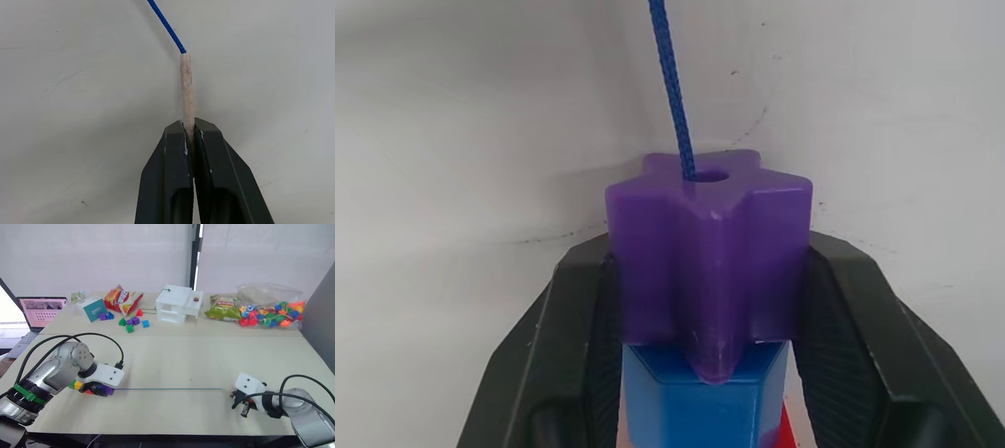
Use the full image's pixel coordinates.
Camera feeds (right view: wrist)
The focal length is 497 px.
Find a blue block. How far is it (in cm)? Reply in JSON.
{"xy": [701, 427], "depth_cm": 9.1}
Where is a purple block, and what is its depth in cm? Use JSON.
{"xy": [710, 252], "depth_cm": 7.3}
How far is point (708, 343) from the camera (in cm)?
8.0
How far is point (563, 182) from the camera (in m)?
0.10
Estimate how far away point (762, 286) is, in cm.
8.2
